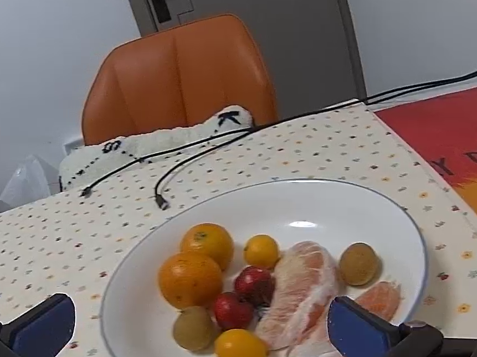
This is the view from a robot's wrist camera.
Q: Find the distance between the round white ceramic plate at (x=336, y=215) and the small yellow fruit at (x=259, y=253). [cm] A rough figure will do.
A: 7 cm
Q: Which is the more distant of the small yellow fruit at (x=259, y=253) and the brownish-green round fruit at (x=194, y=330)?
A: the small yellow fruit
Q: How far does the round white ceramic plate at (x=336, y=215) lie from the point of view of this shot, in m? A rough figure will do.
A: 0.30 m
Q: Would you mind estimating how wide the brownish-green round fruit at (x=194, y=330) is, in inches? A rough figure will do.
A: 1 in
